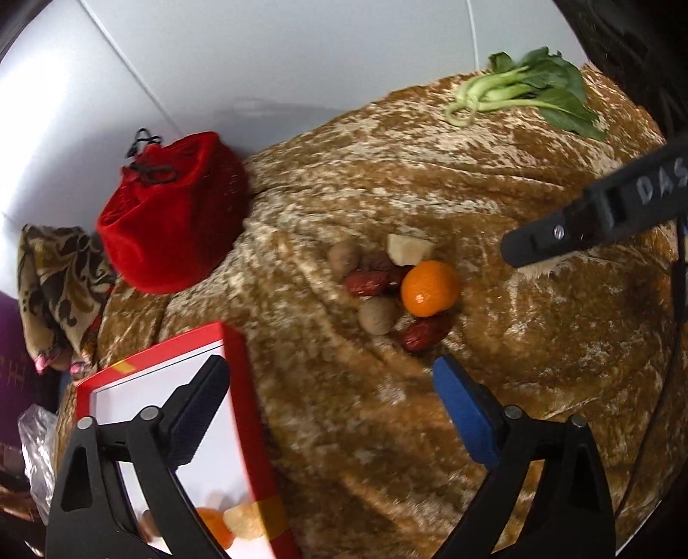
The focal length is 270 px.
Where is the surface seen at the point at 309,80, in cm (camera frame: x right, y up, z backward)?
(-2.4, 22.5, -23.3)

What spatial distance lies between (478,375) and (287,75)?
0.32 metres

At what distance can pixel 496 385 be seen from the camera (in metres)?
0.12

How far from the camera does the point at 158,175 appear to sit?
17.5 cm

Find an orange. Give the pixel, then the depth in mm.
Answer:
(428, 288), 136 mm

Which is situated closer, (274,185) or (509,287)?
(509,287)

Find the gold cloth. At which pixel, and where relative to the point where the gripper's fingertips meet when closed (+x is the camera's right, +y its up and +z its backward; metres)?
[537, 344], offset (0.123, -0.003, 0.011)

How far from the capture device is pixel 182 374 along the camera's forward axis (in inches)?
7.05

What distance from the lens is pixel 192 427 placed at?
71 millimetres

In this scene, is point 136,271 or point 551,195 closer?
point 551,195

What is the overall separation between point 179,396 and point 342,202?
0.17 m

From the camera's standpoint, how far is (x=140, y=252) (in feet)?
0.57

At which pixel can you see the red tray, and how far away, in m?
(241, 379), 0.148 m

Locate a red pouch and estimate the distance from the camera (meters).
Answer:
(172, 224), 0.176 meters

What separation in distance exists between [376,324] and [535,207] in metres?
0.15

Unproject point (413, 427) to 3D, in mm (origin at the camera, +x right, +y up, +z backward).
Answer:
(44, -78, -122)

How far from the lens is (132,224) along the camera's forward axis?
6.46 inches

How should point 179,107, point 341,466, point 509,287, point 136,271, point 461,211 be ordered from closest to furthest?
1. point 341,466
2. point 509,287
3. point 461,211
4. point 136,271
5. point 179,107

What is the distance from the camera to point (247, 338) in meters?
0.17

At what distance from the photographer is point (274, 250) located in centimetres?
19.9

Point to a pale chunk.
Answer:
(247, 520)

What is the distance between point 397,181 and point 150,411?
204 mm
